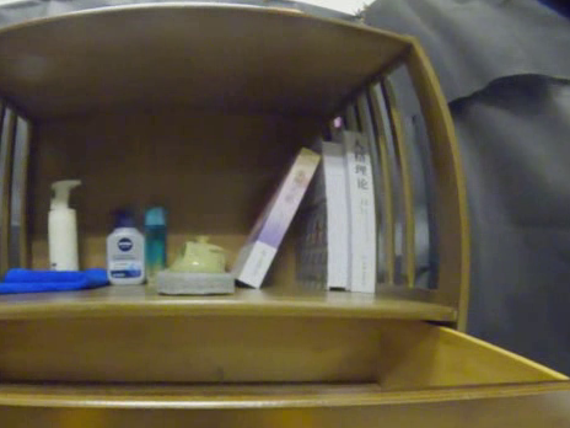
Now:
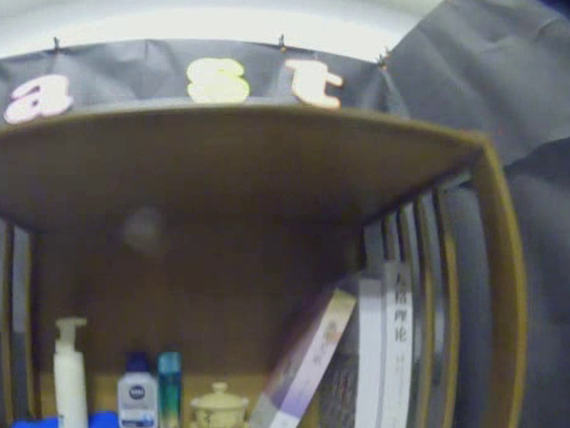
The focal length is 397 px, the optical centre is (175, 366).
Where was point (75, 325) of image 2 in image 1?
[69, 186]
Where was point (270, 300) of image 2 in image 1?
[246, 173]
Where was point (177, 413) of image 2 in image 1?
[162, 263]
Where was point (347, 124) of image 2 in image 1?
[306, 24]
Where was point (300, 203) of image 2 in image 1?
[270, 92]
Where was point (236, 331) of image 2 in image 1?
[215, 198]
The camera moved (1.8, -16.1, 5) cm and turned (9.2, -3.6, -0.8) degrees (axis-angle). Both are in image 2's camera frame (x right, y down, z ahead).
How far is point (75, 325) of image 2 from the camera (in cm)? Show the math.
Same point in image 1: (69, 186)
Lens distortion: too large to triangulate
Depth ≈ 55.3 cm
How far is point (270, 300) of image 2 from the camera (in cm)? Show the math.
Same point in image 1: (246, 173)
Lens distortion: too large to triangulate
Depth ≈ 58.7 cm
